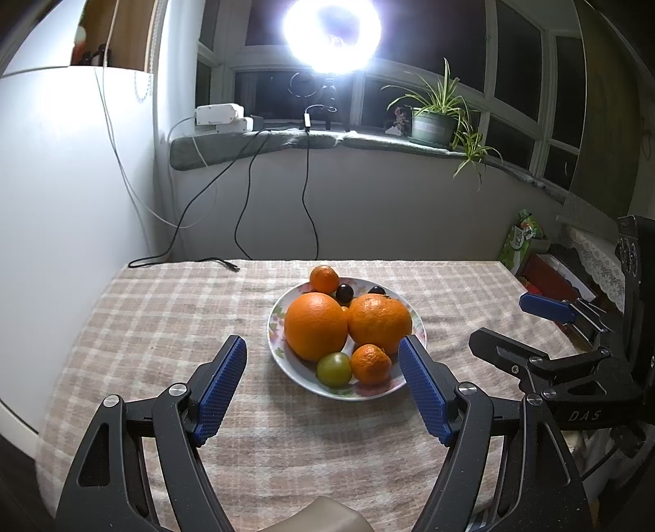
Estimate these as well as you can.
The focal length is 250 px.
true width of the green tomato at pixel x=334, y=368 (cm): 3.3
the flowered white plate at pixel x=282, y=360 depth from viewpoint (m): 0.231
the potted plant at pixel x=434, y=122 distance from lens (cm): 58.8
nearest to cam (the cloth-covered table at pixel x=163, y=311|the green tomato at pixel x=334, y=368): green tomato
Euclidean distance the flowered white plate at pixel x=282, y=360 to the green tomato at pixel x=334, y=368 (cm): 5.2
